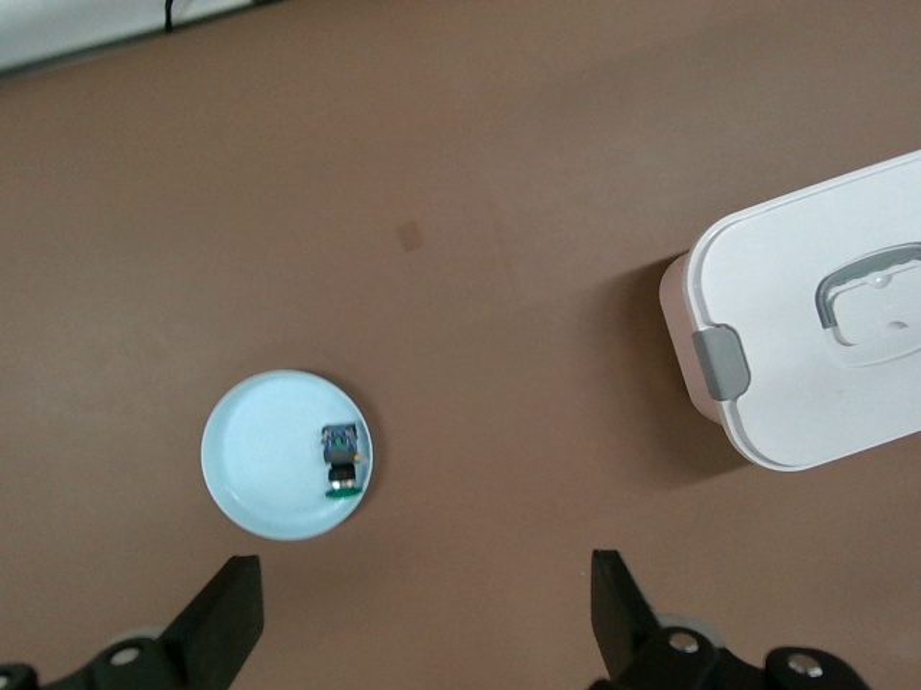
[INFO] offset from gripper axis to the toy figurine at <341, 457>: 12.1cm left, then 8.9cm down
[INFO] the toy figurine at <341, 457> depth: 59.3cm
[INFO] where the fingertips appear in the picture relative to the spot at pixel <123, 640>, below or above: above
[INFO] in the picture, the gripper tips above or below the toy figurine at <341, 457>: below
